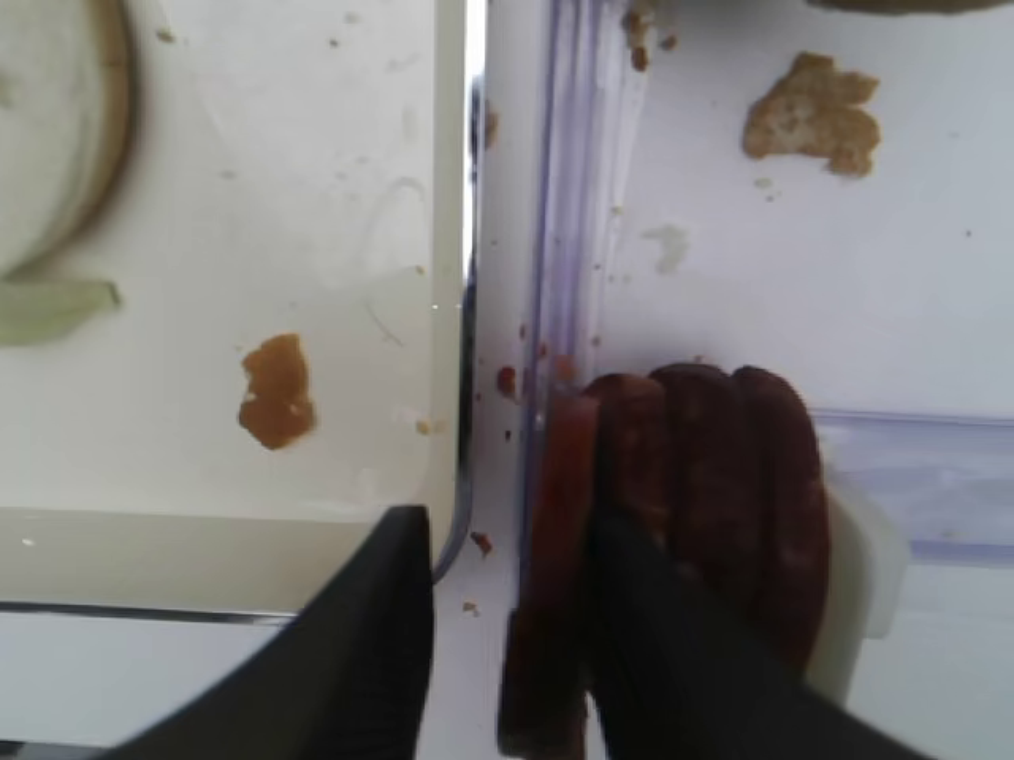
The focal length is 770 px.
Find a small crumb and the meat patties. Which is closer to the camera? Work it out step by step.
Small crumb: at (274, 390), depth: about 17.0 cm
Meat patties: at (555, 585), depth: about 10.9 cm
Comparison: 10.9 < 17.0
Closer: meat patties
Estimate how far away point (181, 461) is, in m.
0.17
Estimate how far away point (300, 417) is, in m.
0.17
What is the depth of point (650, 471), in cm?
12.1
